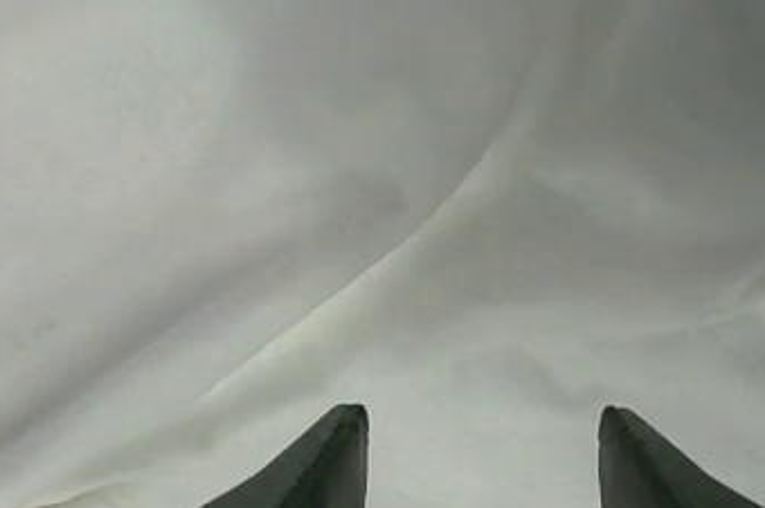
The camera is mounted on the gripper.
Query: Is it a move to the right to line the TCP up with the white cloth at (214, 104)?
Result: No
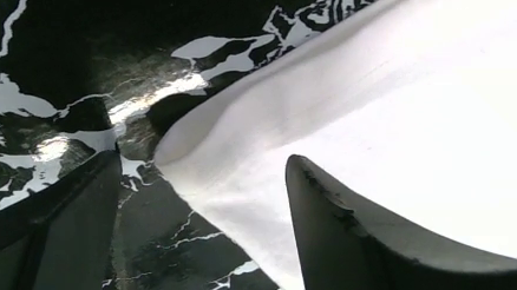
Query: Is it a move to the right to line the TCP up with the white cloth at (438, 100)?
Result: Yes
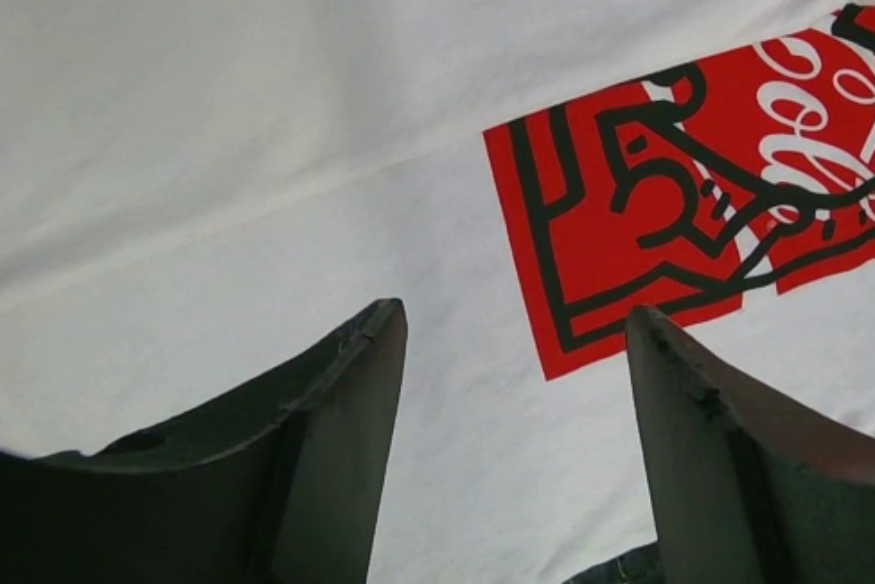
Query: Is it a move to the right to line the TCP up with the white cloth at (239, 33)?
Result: No
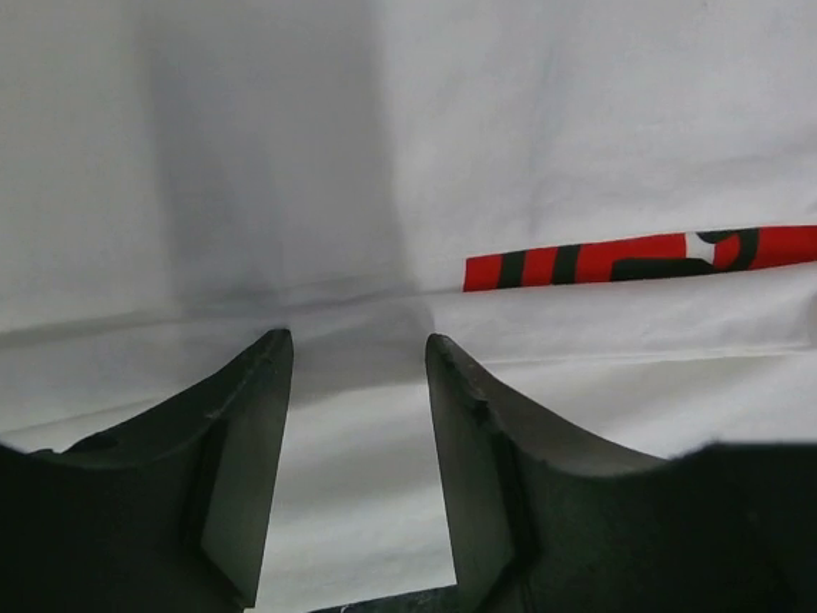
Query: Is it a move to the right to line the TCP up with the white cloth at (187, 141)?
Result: No
